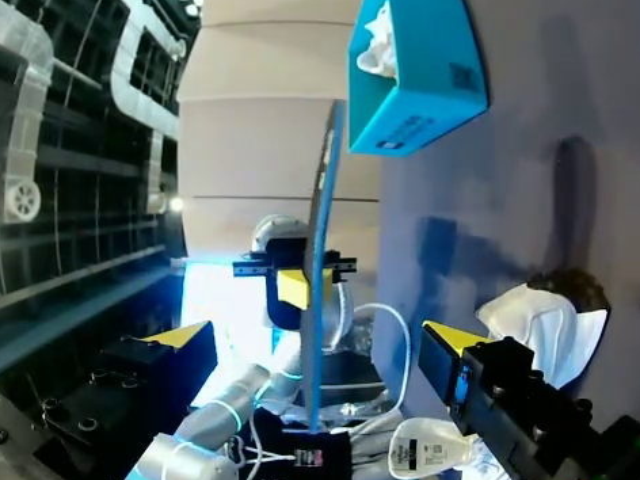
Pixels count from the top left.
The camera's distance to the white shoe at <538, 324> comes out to 0.5 ft.
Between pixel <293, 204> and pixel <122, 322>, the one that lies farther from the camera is pixel <122, 322>.
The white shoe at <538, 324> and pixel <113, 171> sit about 19.6 ft from each other.
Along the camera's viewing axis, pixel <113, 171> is 14.1 ft out.
